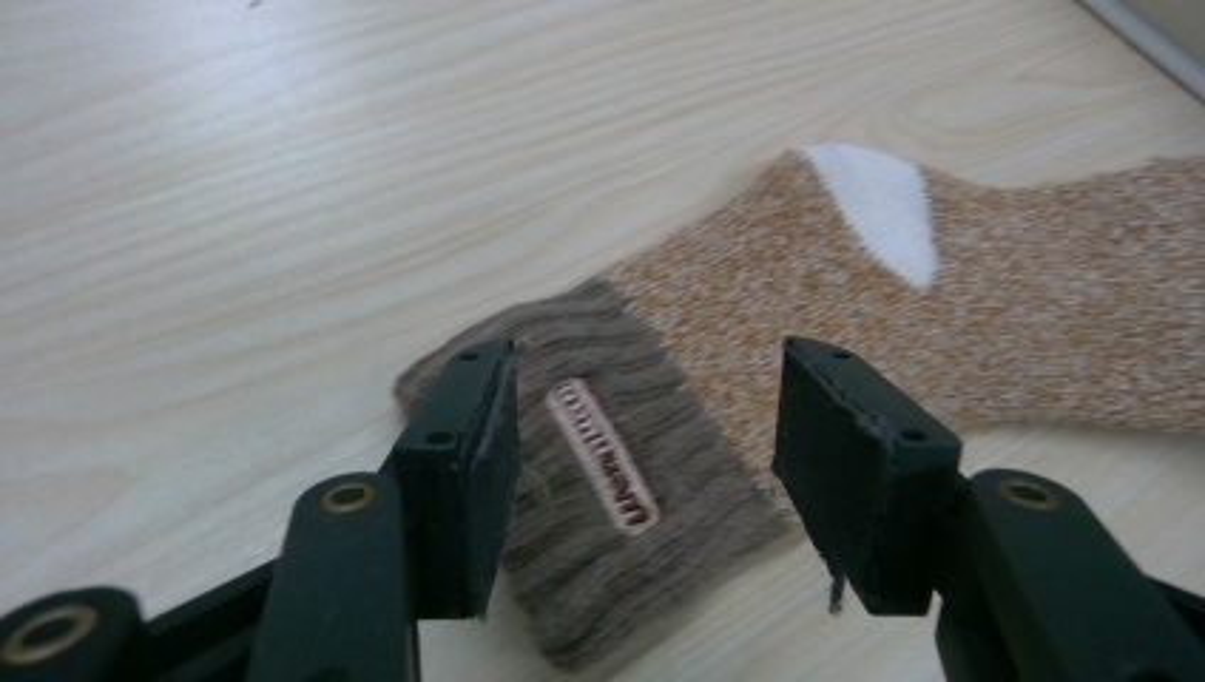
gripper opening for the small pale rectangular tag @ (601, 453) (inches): 0.5
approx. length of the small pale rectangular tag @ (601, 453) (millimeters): 42
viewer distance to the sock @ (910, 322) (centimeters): 18.6
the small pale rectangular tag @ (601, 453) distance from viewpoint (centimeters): 15.0
